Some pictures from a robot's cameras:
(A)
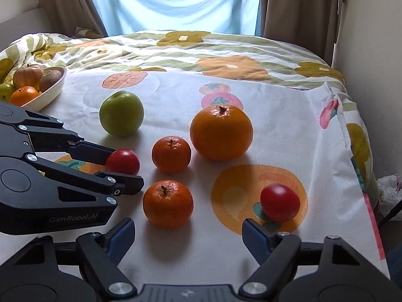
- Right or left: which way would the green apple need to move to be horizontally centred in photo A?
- right
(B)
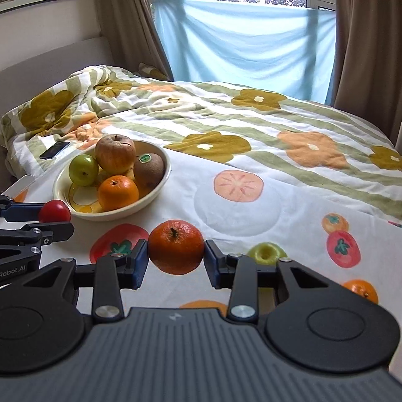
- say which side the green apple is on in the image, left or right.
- left
